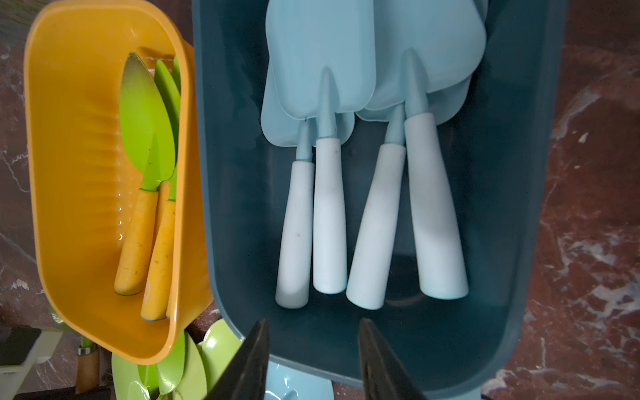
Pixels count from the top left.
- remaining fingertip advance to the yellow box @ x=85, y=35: 15.9 centimeters.
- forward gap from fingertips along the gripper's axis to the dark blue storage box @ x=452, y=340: 1.8 centimeters.
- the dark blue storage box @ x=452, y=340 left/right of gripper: Right.
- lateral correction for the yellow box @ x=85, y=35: Left.
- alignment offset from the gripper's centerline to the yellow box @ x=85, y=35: Left by 19.2 centimeters and up by 11.9 centimeters.
